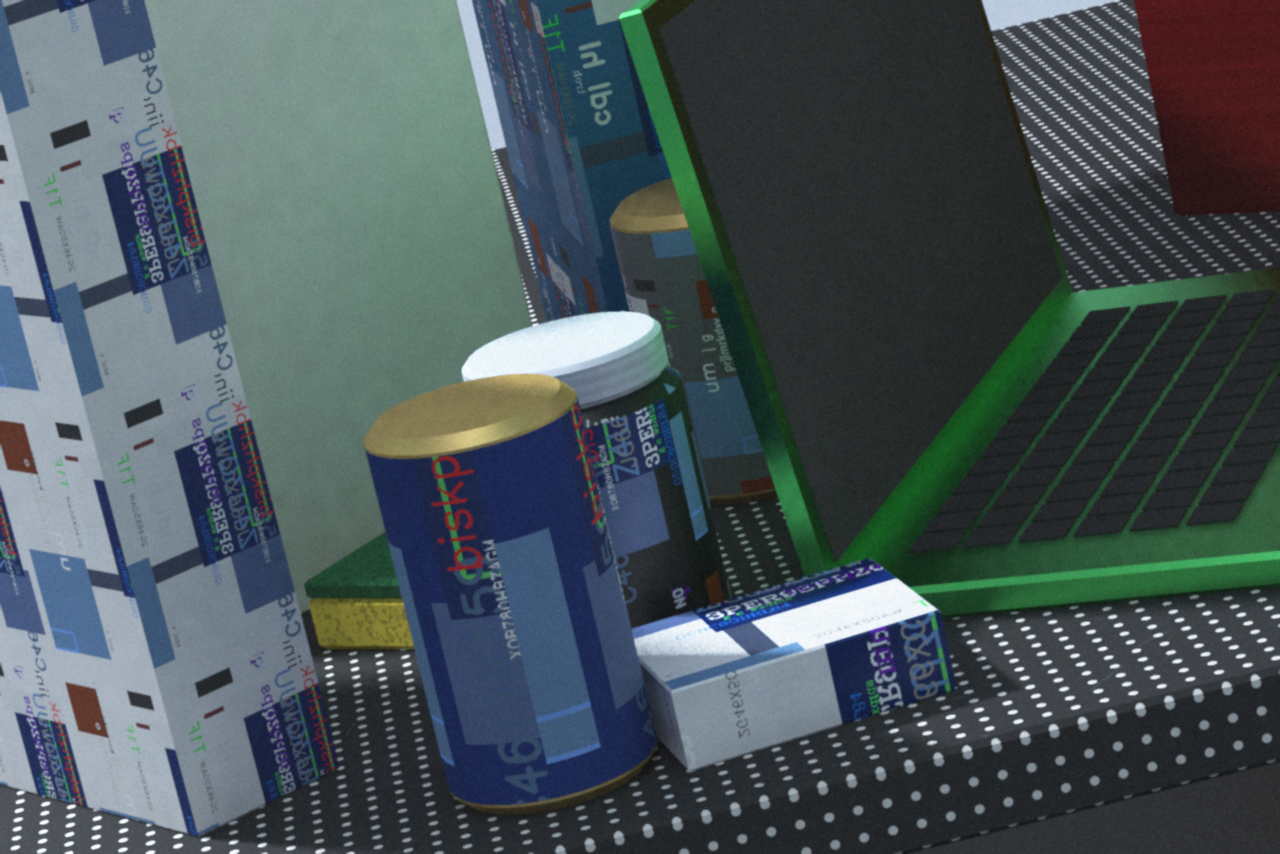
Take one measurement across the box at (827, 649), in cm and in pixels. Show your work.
Real size ≈ 9.4 cm
Opposite edges: (649, 703), (941, 616)
Apparent size = √((941 − 649)² + (703 − 616)²) = 305 px
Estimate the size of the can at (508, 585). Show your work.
Real size ≈ 13.4 cm
Opposite edges: (461, 382), (561, 807)
Apparent size = √((561 − 461)² + (807 − 382)²) = 437 px
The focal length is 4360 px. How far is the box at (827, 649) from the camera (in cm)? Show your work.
Distance from the camera = focal length × real size ÷ apparent size = 4360 × 9.4 ÷ 305 = 134.4 cm
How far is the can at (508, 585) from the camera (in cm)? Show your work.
Distance from the camera = focal length × real size ÷ apparent size = 4360 × 13.4 ÷ 437 = 133.7 cm
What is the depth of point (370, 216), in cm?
156.3
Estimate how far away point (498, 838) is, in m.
1.307
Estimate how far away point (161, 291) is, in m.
1.341
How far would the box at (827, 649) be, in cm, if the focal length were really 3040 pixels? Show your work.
Distance from the camera = focal length × real size ÷ apparent size = 3040 × 9.4 ÷ 305 = 93.7 cm
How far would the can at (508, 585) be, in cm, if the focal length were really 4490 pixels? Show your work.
Distance from the camera = focal length × real size ÷ apparent size = 4490 × 13.4 ÷ 437 = 137.7 cm
